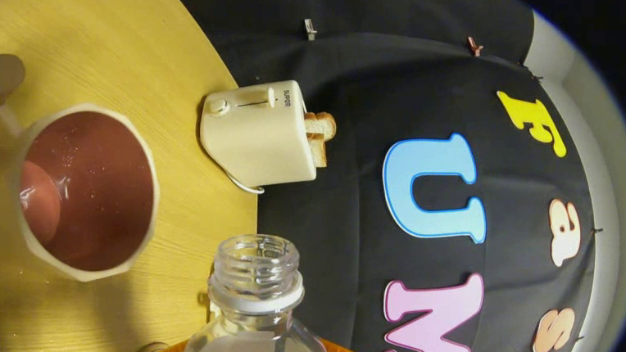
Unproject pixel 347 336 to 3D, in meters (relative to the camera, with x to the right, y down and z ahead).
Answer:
(0.098, 0.412, 0.514)

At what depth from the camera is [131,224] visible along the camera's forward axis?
10.5 centimetres

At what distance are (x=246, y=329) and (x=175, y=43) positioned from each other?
0.534 m

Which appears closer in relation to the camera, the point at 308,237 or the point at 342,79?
the point at 308,237

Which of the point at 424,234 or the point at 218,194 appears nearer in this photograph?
the point at 218,194

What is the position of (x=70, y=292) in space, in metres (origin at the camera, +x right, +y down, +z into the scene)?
(-0.173, 0.087, 0.116)

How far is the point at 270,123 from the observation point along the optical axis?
1.219ft

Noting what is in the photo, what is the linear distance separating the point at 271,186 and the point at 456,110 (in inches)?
25.70

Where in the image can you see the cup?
(65,191)

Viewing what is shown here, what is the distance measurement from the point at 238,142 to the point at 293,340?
0.344 m

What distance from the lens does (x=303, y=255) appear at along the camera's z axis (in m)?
0.607

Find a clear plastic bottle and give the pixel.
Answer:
[255, 310]

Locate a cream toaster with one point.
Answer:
(260, 133)

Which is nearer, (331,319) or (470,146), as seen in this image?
(331,319)

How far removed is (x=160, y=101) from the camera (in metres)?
0.325

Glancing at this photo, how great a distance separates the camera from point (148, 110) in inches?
11.58

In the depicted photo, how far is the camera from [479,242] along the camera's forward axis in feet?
1.905

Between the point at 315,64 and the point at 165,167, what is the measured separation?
31.46 inches

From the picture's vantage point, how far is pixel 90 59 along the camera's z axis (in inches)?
7.34

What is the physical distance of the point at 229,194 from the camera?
1.680 ft
